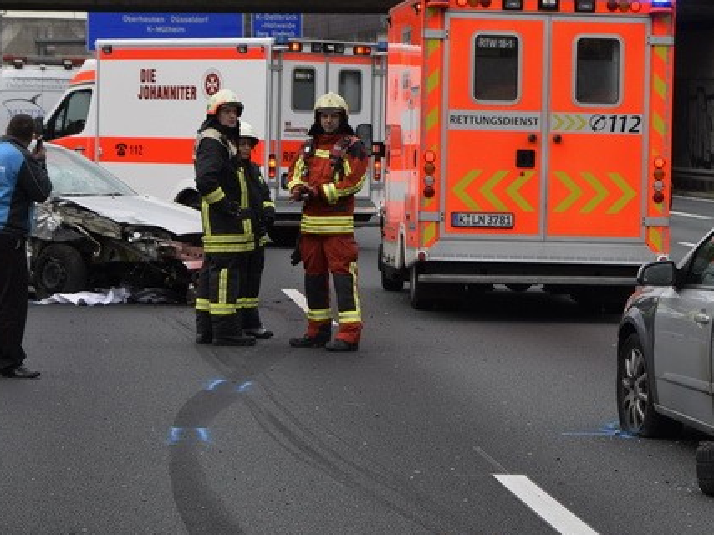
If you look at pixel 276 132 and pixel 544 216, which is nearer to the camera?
pixel 544 216

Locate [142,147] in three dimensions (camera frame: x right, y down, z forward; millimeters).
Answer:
(-2976, -1671, 29225)

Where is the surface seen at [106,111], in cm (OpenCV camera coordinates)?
(-350, -219, 2936)

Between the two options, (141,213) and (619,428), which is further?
(141,213)

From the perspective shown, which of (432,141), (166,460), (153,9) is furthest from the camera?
(153,9)

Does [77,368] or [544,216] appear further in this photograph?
[544,216]

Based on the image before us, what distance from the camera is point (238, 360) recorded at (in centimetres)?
1461

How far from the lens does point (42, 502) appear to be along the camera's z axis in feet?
29.1

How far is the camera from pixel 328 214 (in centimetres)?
1532

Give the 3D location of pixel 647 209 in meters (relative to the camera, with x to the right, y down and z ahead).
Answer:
(2.51, -0.50, 17.82)

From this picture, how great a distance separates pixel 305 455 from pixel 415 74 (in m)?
8.53

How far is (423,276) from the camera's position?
18.0 m

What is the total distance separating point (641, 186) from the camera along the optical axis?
17.9 m

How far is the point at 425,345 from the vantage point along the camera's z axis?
52.0ft

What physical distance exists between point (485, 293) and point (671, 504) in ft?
39.5

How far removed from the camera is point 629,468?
9729 mm

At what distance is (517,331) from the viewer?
17091mm

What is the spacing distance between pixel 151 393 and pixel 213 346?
281cm

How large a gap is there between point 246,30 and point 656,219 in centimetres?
3983

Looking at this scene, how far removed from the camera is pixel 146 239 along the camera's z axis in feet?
62.8

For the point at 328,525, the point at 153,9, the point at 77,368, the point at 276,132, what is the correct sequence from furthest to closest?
the point at 153,9 > the point at 276,132 > the point at 77,368 > the point at 328,525

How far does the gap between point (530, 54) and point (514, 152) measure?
86 cm

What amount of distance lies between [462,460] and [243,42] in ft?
60.6
